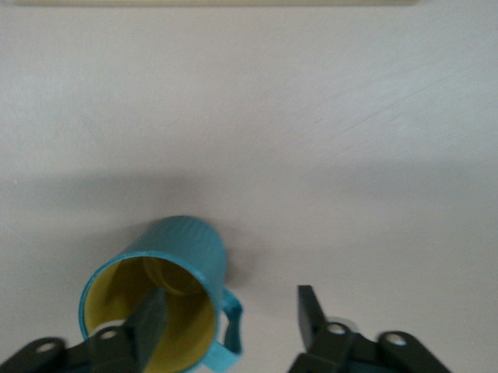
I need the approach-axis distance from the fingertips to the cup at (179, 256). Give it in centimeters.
Something like 1.3 cm.
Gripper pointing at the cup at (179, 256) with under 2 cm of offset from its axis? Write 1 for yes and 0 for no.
0
